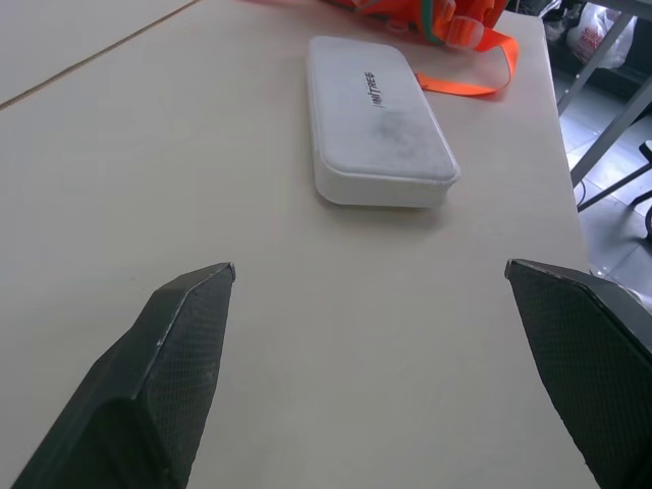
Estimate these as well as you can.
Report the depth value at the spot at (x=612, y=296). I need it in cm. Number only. 6.9
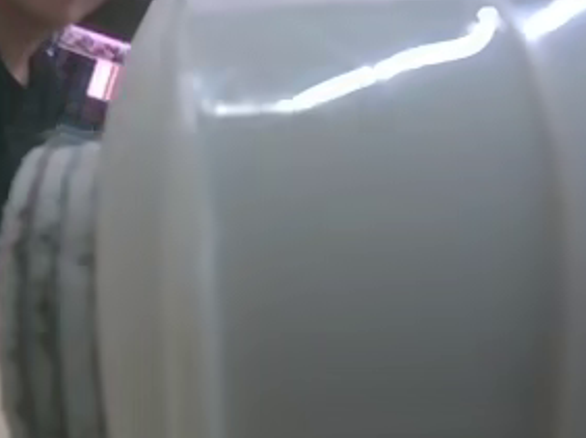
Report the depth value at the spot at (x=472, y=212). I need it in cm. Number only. 5.9
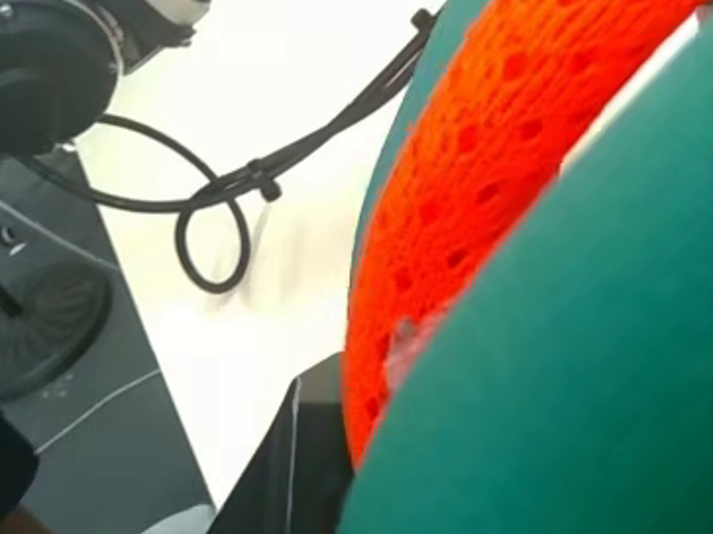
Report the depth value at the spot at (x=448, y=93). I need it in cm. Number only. 6.1
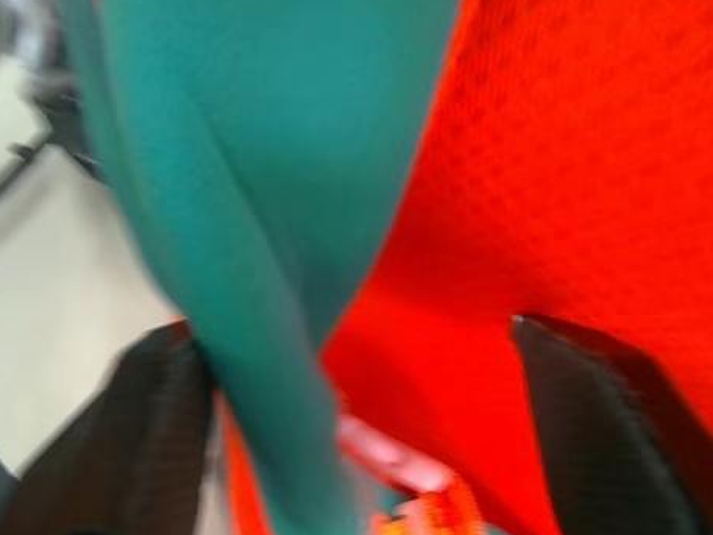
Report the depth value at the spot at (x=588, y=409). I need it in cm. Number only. 7.4
